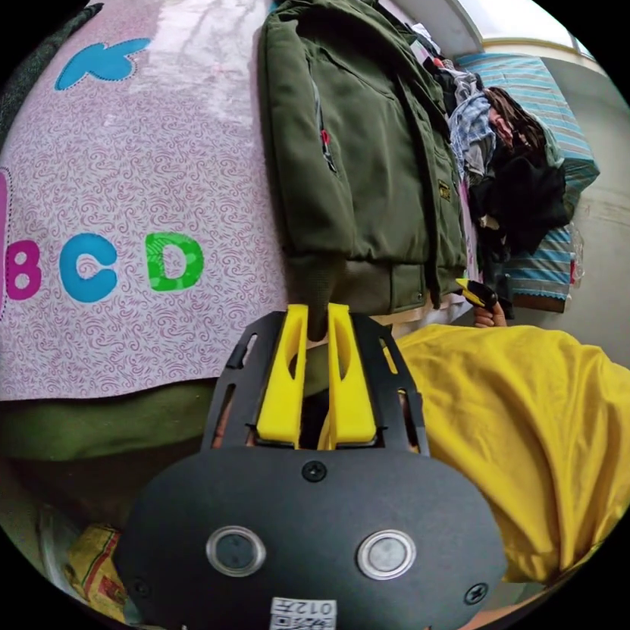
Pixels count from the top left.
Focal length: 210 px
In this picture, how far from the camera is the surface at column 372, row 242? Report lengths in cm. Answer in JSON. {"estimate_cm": 21.1}
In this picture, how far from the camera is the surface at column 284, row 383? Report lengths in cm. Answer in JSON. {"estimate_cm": 7.8}
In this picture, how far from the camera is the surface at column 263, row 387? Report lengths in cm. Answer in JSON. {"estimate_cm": 7.5}
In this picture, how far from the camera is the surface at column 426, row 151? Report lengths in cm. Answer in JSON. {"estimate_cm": 24.5}
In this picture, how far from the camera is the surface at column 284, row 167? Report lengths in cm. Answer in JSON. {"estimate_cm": 13.2}
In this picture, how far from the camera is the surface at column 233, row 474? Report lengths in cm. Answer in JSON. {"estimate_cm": 4.5}
